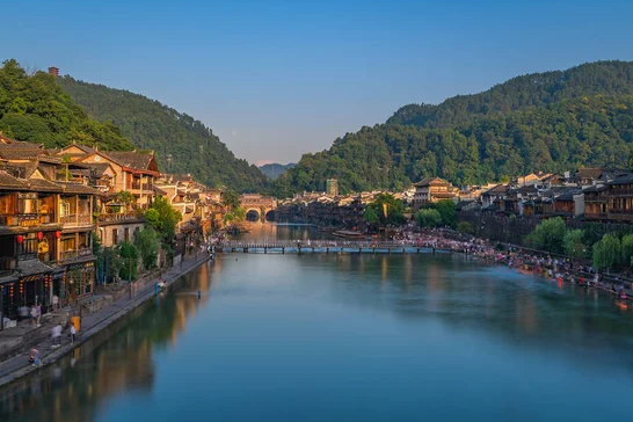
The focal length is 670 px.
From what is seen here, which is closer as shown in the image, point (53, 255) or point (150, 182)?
point (53, 255)

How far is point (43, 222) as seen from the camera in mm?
32819

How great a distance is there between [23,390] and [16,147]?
17525 millimetres

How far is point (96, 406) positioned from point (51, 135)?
5338 cm

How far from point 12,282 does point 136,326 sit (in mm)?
8248

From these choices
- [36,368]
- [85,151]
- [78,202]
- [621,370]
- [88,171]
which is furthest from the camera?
[85,151]

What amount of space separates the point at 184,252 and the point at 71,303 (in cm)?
4053

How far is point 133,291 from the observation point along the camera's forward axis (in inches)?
1694

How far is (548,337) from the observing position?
36126mm

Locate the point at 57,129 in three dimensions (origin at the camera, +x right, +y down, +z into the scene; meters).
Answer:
(-28.17, -8.88, 72.95)

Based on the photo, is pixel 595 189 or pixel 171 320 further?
pixel 595 189

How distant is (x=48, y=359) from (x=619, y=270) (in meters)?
46.2

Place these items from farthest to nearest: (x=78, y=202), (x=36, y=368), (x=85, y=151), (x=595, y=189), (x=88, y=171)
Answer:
1. (x=595, y=189)
2. (x=85, y=151)
3. (x=88, y=171)
4. (x=78, y=202)
5. (x=36, y=368)

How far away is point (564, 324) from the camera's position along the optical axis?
130 feet

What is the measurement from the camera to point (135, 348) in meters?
31.2

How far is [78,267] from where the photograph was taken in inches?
1451

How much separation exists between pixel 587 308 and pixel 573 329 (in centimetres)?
727

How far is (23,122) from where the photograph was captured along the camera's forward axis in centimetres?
6644

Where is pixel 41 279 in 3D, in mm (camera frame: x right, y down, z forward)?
(-13088, 3280, 31834)

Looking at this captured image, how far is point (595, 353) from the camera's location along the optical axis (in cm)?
3267

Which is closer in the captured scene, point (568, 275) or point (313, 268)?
point (568, 275)

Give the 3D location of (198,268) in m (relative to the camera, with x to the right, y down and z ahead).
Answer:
(-11.86, 5.78, 67.61)

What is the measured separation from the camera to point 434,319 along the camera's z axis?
41.8 meters
